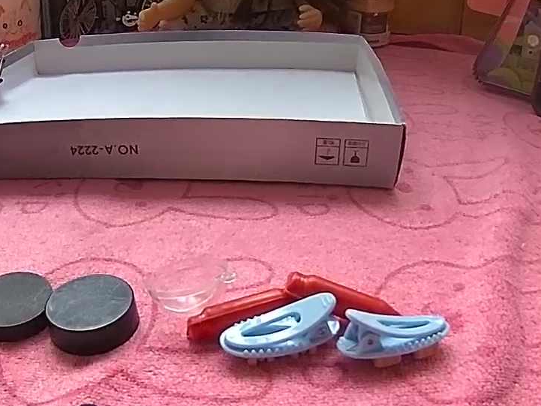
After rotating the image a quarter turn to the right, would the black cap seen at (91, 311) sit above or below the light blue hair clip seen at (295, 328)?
above
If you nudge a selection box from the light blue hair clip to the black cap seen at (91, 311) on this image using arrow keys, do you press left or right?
left
